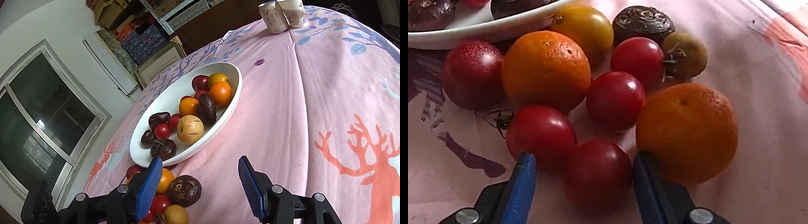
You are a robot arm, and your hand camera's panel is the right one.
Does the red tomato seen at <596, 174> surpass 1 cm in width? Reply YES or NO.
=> YES.
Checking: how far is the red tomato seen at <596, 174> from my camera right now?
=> Approximately 11 cm.
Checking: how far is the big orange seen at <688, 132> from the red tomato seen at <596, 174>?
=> Best guess: 4 cm.
